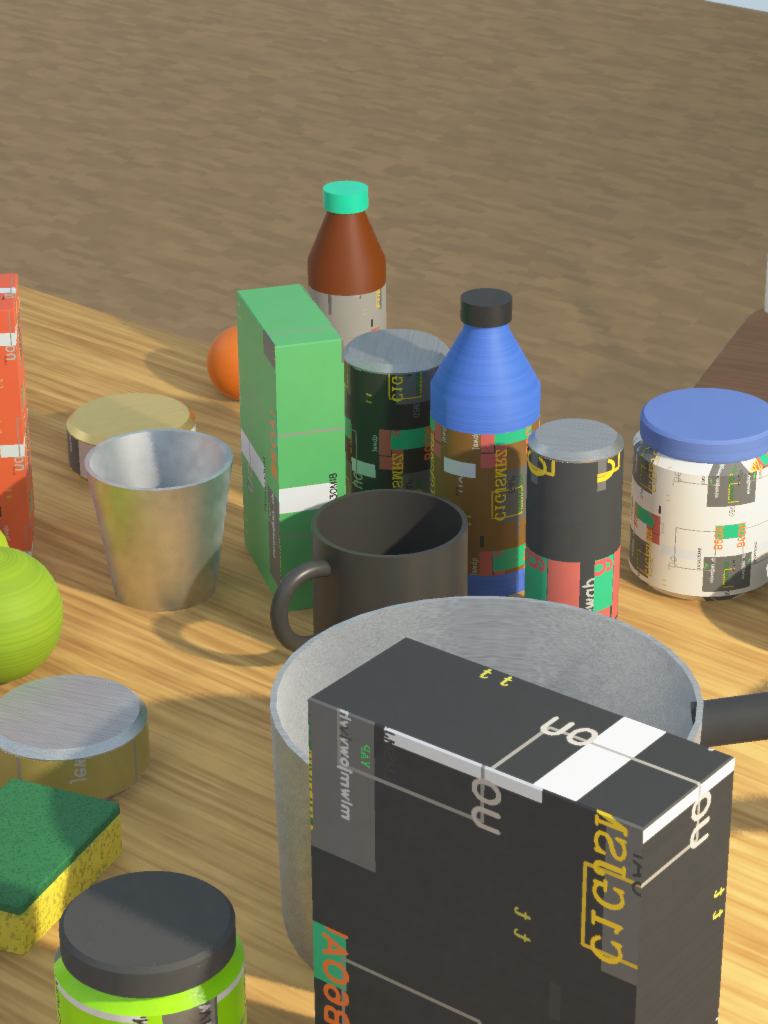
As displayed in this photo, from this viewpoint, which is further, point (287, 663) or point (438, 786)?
point (287, 663)

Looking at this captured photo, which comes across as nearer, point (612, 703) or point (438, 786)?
point (438, 786)

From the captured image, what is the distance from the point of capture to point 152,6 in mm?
6414

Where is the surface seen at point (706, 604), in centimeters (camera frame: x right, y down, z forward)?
(19.1, 5.5, 149.4)

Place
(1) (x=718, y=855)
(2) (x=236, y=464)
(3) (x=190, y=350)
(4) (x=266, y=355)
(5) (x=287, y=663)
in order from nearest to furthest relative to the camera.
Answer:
(1) (x=718, y=855), (5) (x=287, y=663), (4) (x=266, y=355), (2) (x=236, y=464), (3) (x=190, y=350)

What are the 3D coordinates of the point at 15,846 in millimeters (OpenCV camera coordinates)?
(-177, 160, 1213)

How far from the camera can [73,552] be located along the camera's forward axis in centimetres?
156.1

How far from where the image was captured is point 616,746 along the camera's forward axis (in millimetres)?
953

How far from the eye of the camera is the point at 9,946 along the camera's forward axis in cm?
118.1

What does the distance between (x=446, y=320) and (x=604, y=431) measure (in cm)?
306.7

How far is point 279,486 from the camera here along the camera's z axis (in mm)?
1452

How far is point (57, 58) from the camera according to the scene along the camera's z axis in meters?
5.98

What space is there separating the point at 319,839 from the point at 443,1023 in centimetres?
8.8

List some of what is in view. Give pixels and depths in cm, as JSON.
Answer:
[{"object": "bottle", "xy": [485, 439], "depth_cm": 145.8}, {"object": "can", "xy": [74, 735], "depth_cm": 129.5}]

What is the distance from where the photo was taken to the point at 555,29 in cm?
618.9

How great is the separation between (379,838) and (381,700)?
0.180 feet

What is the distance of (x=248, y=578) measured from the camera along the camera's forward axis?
5.014 feet

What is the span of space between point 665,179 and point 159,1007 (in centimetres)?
428.3
